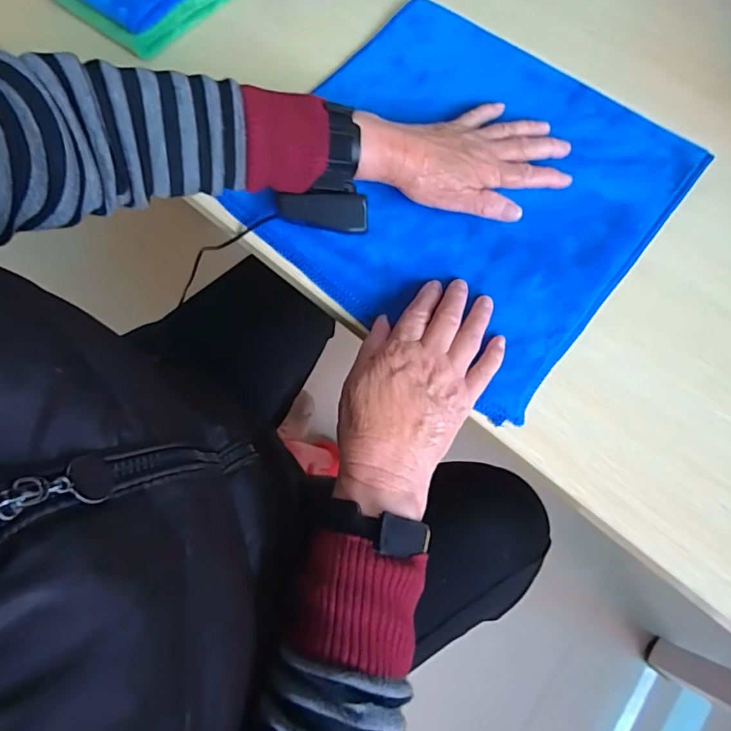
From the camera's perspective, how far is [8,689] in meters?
0.124

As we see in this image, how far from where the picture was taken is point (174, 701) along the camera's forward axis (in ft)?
0.502

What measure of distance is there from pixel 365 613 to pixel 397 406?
114 mm

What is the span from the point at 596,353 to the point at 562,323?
34 mm

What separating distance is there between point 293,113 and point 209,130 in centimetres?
6.2

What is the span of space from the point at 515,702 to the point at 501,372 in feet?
3.284

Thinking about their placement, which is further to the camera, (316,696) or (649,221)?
(649,221)

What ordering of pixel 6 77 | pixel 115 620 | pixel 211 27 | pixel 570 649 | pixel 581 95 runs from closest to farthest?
pixel 115 620 → pixel 6 77 → pixel 581 95 → pixel 211 27 → pixel 570 649

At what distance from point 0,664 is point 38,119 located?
0.838ft

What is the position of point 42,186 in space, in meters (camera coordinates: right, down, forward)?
(-0.183, -0.103, 0.260)

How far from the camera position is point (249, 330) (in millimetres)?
619

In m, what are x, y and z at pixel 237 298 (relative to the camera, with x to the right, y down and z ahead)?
(-0.163, -0.091, 0.598)

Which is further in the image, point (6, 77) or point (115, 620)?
point (6, 77)

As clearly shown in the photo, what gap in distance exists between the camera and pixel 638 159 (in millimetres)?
402

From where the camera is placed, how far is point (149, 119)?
11.07 inches

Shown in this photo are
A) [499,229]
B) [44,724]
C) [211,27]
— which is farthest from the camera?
[211,27]

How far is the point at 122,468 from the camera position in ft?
0.595

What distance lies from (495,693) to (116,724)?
1.159m

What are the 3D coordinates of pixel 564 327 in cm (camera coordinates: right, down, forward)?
(15.3, -3.2, 35.7)

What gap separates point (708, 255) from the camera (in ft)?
1.257

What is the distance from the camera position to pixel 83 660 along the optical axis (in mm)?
134

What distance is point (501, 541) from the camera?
46.8cm
